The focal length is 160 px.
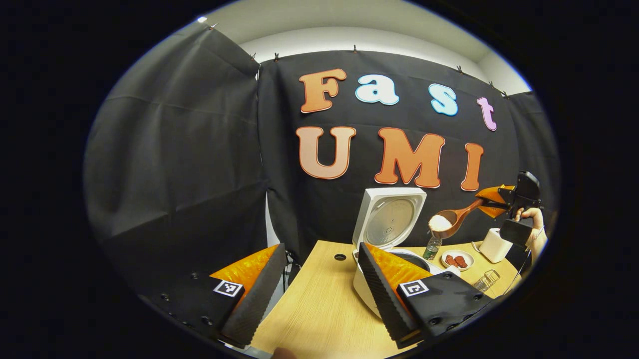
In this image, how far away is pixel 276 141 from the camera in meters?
0.886

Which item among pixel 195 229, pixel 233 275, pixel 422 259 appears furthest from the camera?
pixel 195 229

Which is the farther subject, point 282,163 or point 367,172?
point 282,163

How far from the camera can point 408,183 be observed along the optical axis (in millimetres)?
675

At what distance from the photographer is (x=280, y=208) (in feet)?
3.194

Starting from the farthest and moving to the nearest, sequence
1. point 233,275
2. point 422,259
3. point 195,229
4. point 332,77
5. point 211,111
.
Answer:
point 332,77
point 211,111
point 195,229
point 422,259
point 233,275

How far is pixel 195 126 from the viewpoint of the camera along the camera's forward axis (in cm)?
43.3

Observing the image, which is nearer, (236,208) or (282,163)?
(236,208)

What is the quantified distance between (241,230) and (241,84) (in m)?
0.920

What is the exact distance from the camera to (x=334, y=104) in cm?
73.8

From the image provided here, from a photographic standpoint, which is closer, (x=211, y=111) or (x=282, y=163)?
(x=211, y=111)

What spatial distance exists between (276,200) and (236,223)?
1.123 feet

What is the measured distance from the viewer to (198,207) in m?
0.447

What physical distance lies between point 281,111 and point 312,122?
0.803 feet

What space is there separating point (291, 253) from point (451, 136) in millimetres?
1320

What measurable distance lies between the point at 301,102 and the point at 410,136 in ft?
1.997

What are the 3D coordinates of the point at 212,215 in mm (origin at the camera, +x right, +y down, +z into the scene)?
(-417, 151, 512)

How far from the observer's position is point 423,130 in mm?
615

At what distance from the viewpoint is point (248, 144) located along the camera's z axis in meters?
0.783

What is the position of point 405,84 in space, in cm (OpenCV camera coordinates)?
(45.7, -58.2, 60.3)

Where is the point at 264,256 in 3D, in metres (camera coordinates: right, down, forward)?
(-0.046, 0.072, 0.115)

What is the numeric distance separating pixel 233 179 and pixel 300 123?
1.594 feet

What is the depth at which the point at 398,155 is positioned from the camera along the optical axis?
2.184 ft
